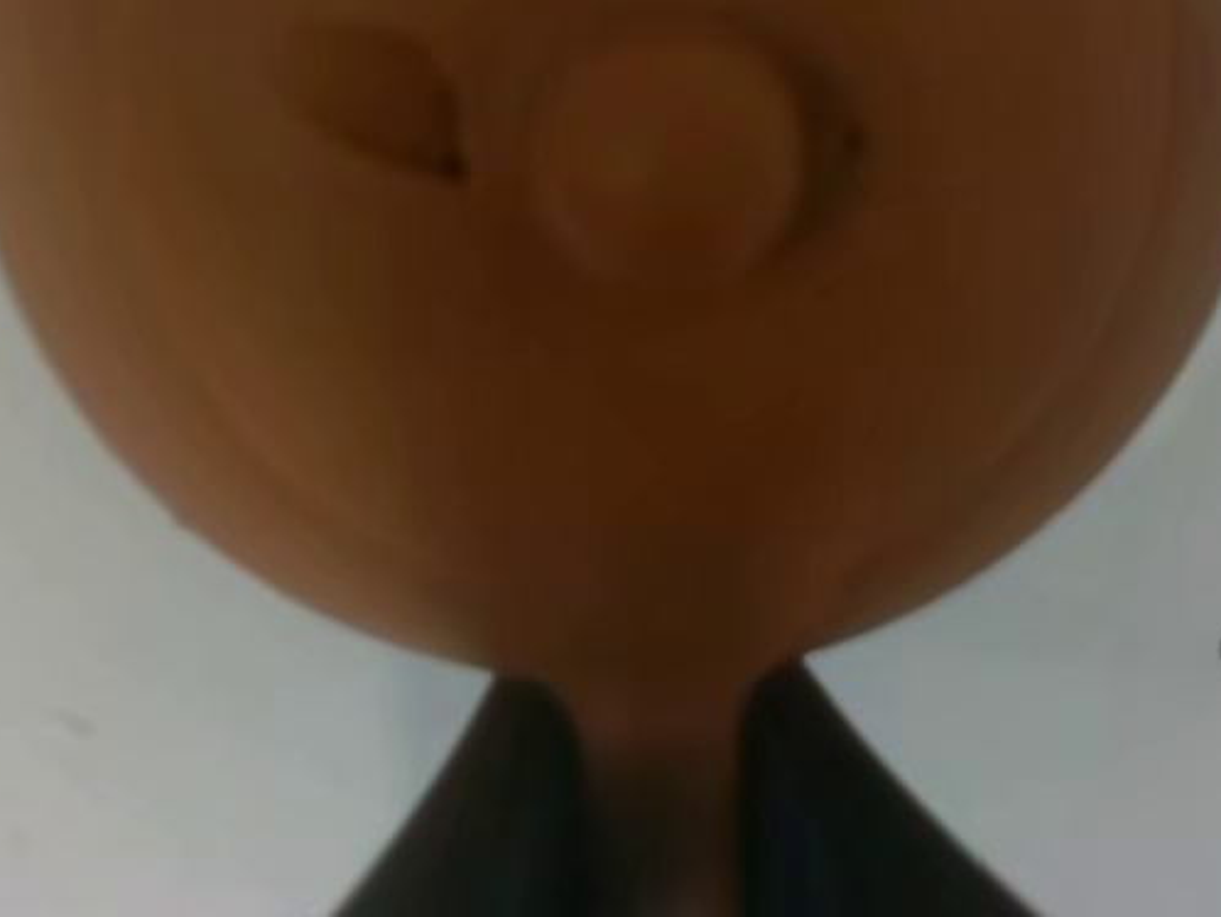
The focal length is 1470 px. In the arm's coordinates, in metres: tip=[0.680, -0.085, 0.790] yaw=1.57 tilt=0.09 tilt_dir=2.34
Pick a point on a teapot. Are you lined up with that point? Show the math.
Teapot: at (614, 182)
Going straight down, the gripper lands at: (641, 717)
Gap right in the image ≈ 0.001 m
Gap up in the image ≈ 0.037 m
Image right, in the arm's axes = (cos(yaw), sin(yaw)) = (cos(1.57), sin(1.57)) = (0.001, 1.000)
Image up, in the arm's axes = (-sin(yaw), cos(yaw)) = (-1.000, 0.001)
Move = gap right · image right + gap up · image up = 0.001 · (0.001, 1.000) + 0.037 · (-1.000, 0.001) = (-0.037, 0.001) m
New position = tip + move = (0.680, -0.085) + (-0.037, 0.001) = (0.643, -0.084) m
Length of the move = √((-0.037)² + 0.001²) = 0.037 m
Lined up (within 0.02 m)? 0.037 ≥ 0.02, so no
